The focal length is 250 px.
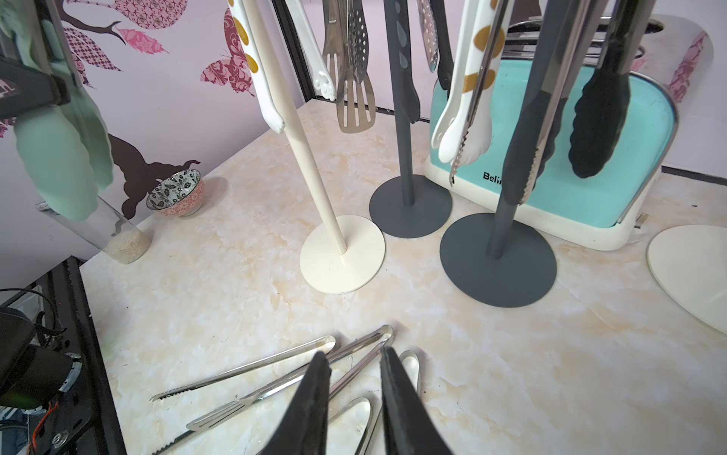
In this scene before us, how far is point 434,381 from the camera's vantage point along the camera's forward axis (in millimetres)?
274

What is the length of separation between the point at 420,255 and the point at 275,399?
0.252 m

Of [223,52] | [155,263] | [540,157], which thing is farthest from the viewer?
[223,52]

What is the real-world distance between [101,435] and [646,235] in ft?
2.357

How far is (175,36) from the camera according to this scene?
57.3 centimetres

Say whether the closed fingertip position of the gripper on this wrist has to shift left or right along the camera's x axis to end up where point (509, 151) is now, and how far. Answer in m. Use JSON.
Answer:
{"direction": "right", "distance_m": 0.126}

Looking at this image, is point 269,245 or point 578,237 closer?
point 578,237

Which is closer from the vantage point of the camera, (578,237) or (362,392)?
(362,392)

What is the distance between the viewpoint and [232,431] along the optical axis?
0.940 feet

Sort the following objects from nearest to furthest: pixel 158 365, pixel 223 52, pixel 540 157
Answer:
pixel 540 157 < pixel 158 365 < pixel 223 52

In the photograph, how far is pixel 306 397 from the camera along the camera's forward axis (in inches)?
2.83

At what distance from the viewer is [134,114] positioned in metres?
0.568

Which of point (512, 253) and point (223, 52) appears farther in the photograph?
point (223, 52)

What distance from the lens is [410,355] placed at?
289 millimetres

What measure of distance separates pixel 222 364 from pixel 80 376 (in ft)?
0.696

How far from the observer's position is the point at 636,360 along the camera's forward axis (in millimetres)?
249

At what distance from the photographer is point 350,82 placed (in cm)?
25.9

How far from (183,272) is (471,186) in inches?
20.19

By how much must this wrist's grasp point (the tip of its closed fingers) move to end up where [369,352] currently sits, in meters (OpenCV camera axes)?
(0.018, 0.096, 0.206)

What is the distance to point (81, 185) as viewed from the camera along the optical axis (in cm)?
20.2

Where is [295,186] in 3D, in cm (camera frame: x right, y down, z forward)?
(-12.6, -6.5, 54.8)

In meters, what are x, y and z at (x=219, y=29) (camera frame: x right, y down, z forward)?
(-0.332, -0.437, 0.630)

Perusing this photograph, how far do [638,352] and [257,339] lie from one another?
0.426 metres

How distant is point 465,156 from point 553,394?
23.3 cm

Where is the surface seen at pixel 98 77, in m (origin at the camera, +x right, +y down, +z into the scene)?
(-0.511, -0.262, 0.508)

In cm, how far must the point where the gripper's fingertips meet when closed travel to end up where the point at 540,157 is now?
17.7

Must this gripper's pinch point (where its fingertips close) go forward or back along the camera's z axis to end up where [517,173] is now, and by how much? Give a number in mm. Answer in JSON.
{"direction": "forward", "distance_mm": 105}
